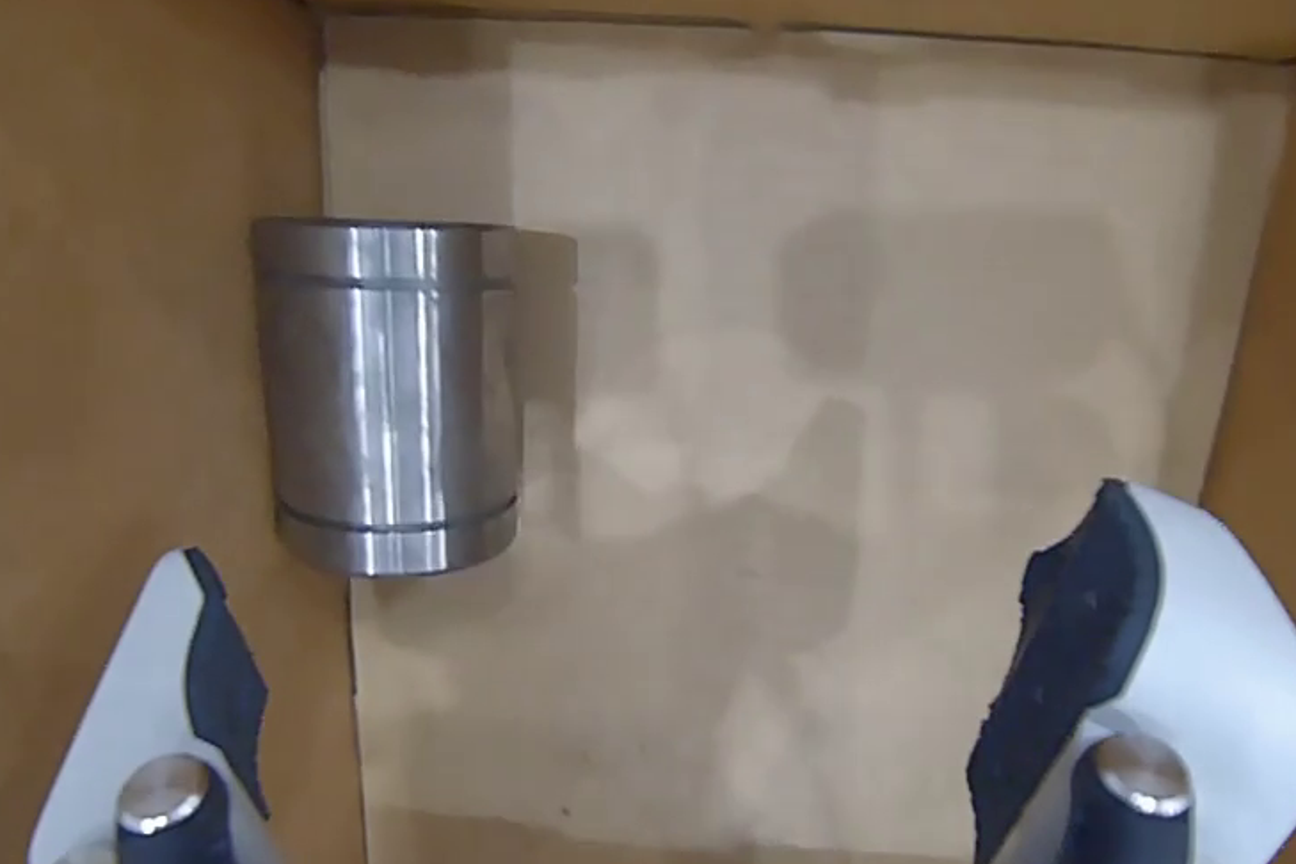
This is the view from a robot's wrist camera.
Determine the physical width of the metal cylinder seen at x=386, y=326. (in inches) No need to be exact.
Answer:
2in
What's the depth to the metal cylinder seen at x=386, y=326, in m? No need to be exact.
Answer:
0.16m
